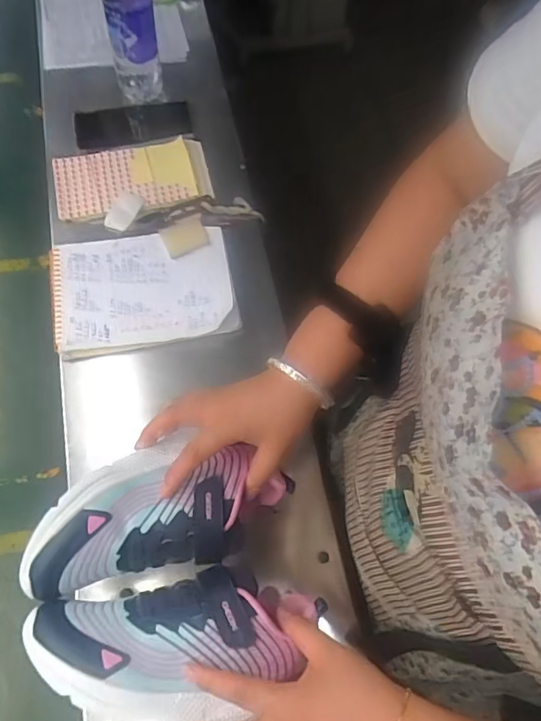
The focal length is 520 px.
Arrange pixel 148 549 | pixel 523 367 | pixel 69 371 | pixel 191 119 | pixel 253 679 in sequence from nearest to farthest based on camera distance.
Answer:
pixel 523 367 < pixel 253 679 < pixel 148 549 < pixel 69 371 < pixel 191 119

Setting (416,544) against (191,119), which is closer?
(416,544)

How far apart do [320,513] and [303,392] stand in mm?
424

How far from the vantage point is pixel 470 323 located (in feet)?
0.72

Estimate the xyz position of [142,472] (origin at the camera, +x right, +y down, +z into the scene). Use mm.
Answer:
(-101, 88, 406)

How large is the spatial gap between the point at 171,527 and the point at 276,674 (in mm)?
128

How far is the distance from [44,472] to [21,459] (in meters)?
0.03

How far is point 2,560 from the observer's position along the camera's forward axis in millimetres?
526

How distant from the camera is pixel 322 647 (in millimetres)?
362

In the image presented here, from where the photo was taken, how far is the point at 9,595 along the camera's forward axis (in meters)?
0.52

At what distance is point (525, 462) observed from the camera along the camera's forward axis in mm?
215

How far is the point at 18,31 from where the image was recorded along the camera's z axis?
2.661 ft

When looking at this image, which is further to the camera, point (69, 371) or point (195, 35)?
point (195, 35)

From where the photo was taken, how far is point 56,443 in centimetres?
58.1

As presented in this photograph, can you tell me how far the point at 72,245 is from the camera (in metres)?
0.64

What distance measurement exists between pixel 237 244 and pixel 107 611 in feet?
1.49

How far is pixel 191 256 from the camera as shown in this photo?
0.65 meters

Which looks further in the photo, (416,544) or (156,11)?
(156,11)

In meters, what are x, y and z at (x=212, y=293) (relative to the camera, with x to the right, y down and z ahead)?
(-0.071, -0.081, 0.625)

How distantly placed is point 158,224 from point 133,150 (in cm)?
11.5

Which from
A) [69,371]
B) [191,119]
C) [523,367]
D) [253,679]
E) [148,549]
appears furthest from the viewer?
[191,119]

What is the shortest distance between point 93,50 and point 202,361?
0.53m

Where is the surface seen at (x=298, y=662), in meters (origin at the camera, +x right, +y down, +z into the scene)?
(0.020, 0.221, 0.376)
